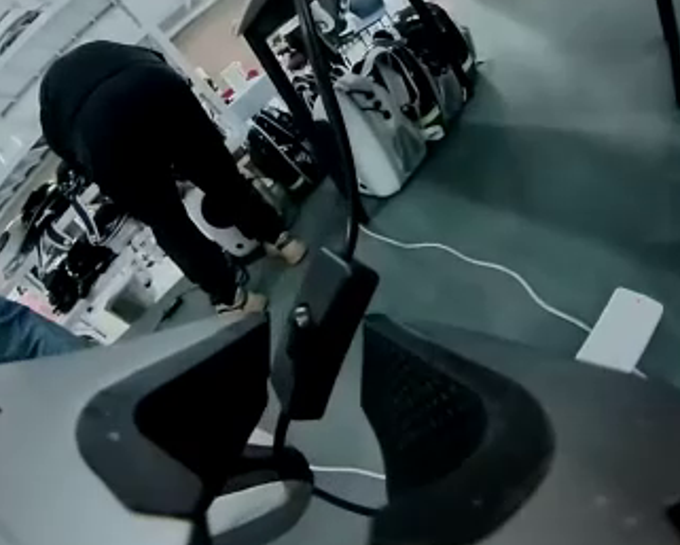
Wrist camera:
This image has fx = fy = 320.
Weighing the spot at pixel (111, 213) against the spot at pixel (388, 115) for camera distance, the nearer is the spot at pixel (388, 115).
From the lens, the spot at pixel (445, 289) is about 78.2 cm away.
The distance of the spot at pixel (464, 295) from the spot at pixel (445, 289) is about 5.4 cm.
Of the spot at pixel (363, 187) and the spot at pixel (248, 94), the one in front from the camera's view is the spot at pixel (363, 187).
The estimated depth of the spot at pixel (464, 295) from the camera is 74.1 cm.
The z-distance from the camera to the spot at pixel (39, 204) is 140.7 cm.
